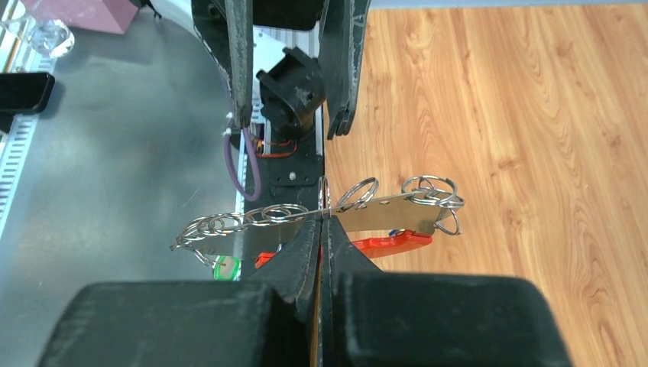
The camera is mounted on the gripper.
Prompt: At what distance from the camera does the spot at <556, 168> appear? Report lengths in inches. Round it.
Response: 20 inches

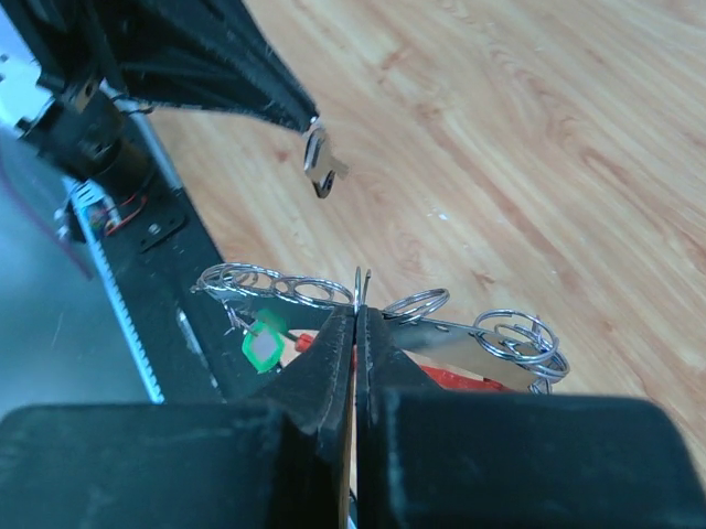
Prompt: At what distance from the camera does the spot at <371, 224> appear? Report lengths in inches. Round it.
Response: 19 inches

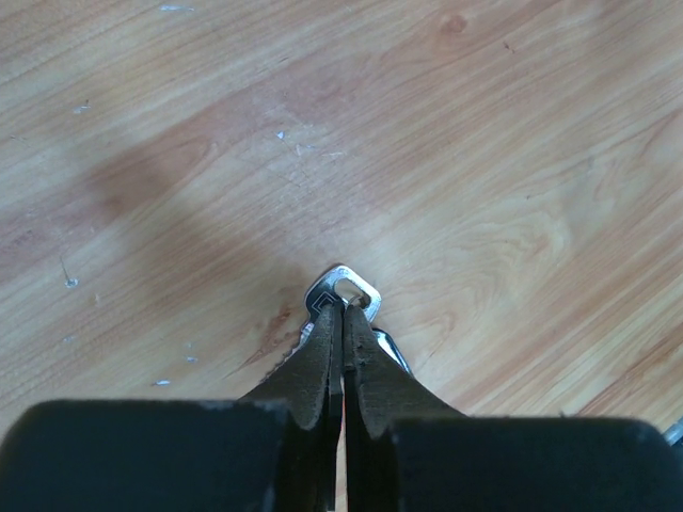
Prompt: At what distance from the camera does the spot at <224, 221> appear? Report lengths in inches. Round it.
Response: 5 inches

